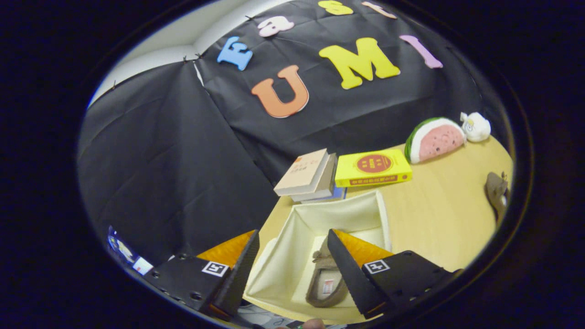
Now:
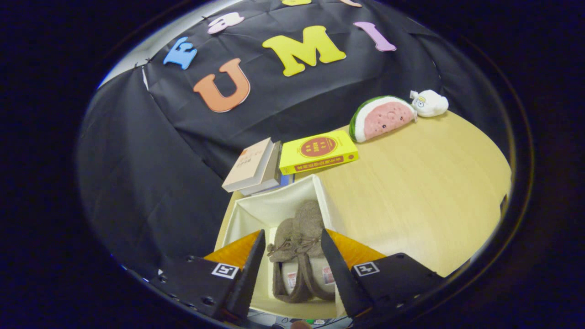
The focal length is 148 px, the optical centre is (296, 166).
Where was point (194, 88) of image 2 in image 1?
[253, 91]
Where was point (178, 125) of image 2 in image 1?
[234, 124]
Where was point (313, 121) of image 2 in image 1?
[369, 137]
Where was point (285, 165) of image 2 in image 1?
[341, 178]
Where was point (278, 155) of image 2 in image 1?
[333, 167]
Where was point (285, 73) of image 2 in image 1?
[343, 85]
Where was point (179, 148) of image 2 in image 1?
[231, 147]
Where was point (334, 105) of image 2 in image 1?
[390, 122]
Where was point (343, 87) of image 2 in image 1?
[398, 104]
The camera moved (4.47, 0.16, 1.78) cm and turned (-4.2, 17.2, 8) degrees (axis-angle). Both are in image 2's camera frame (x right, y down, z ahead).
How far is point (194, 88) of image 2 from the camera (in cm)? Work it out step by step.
Match in image 1: (253, 91)
Lens distortion: too large to triangulate
Depth ≈ 59.7 cm
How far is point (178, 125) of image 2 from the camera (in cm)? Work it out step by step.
Match in image 1: (234, 124)
Lens distortion: too large to triangulate
Depth ≈ 70.1 cm
